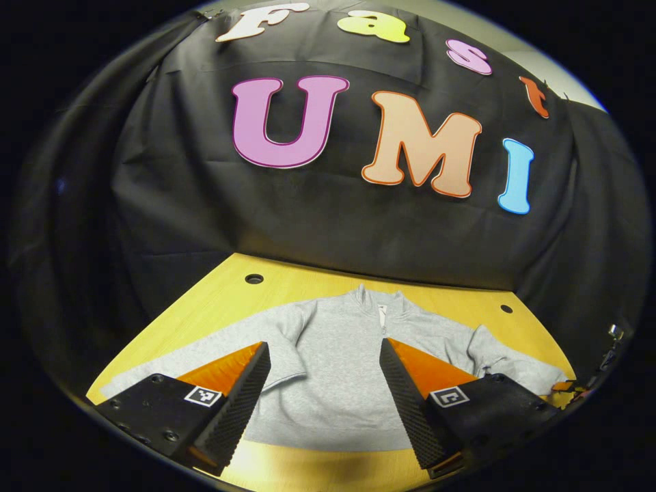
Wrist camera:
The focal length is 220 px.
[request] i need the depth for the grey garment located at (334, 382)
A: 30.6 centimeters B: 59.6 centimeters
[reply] A
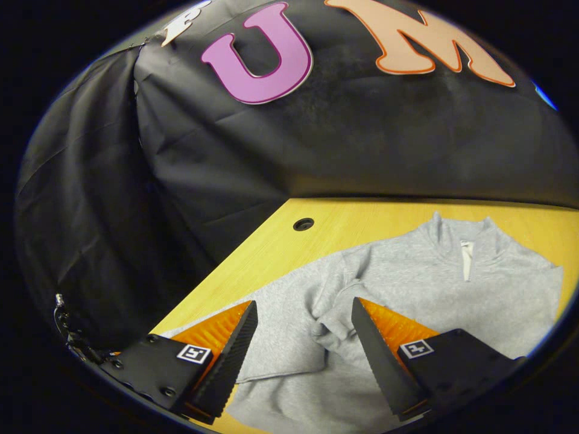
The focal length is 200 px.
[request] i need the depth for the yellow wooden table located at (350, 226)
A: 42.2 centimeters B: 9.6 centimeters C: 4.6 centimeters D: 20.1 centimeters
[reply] A
